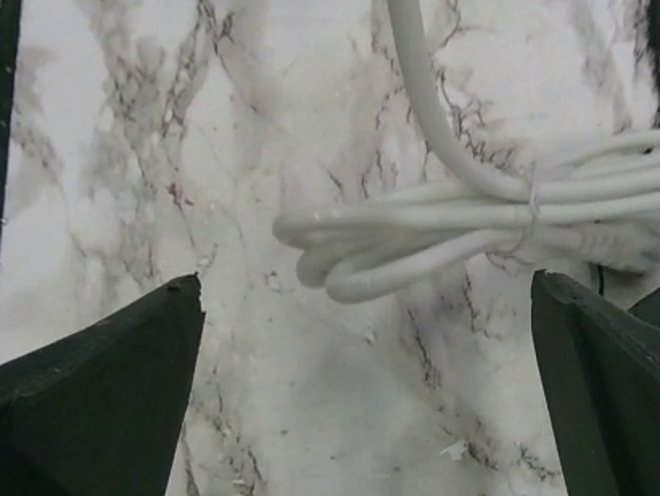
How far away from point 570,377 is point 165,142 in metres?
0.22

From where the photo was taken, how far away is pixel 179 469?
24.3 centimetres

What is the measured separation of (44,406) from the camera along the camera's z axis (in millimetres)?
87

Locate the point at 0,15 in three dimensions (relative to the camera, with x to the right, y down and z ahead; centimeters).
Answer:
(-16.7, -11.9, 32.9)

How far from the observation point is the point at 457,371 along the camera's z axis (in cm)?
24.1

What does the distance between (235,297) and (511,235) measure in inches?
4.70

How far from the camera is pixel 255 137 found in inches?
11.11

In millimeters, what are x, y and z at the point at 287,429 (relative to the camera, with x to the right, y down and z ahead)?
(-15, 67, 243)

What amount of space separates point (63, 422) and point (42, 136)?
235mm

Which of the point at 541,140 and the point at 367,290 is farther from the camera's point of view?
the point at 541,140

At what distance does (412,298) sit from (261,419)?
7.4 centimetres

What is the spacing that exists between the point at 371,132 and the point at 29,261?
154 millimetres

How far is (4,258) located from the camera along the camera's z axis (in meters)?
0.28

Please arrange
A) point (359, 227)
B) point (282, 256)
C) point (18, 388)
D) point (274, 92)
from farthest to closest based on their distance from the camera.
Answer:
point (274, 92)
point (282, 256)
point (359, 227)
point (18, 388)

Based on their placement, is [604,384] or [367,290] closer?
[604,384]

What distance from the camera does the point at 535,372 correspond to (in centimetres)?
23.7

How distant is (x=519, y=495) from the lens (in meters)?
0.23

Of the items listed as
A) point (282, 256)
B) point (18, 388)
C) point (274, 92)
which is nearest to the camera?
point (18, 388)

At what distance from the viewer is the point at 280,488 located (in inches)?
9.33

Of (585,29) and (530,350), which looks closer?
(530,350)

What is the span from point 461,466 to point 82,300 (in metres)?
0.16

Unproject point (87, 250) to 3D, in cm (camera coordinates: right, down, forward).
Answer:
(-10.1, 0.1, 27.5)

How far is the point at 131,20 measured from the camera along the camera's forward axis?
310 millimetres
